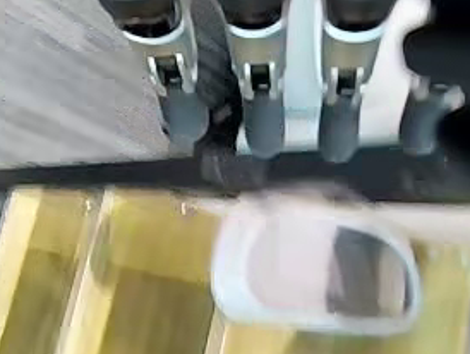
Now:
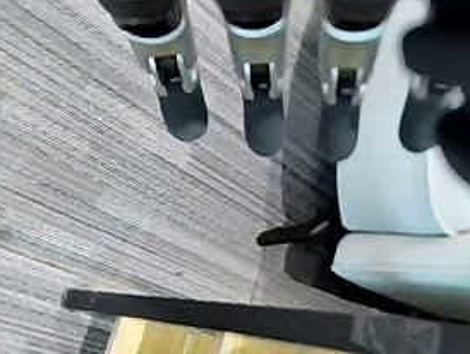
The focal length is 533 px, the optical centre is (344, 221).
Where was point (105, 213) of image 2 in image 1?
out of view
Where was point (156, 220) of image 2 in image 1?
[51, 105]
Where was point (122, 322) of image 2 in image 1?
[14, 195]
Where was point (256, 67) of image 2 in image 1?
on the gripper
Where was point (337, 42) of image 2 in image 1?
on the gripper
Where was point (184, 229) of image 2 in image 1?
[80, 115]
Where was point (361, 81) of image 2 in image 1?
on the gripper
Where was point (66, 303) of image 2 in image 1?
out of view
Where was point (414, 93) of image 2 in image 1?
on the gripper
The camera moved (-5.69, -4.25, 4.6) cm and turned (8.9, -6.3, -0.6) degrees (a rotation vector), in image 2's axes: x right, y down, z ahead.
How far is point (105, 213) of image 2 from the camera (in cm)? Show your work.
In image 1: out of view, so can't triangulate
Depth by eye ≈ 66.4 cm
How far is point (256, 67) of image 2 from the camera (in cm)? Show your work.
In image 1: it moves with the camera, so can't triangulate
Depth by eye ≈ 16.8 cm
